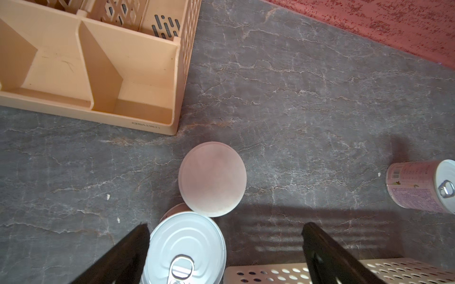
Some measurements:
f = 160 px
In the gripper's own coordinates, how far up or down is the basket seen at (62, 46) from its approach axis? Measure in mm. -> 95 mm up
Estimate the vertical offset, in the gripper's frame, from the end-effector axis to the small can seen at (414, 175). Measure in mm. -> 71 mm down
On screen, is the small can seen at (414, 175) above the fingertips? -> yes
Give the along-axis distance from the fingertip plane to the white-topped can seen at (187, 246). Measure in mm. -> ~28 mm
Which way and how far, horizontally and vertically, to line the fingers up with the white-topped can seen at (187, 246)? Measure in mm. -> 36 mm left, 61 mm down
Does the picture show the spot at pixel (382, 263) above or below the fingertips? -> below
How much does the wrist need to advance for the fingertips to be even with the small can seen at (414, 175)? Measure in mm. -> ~138 mm
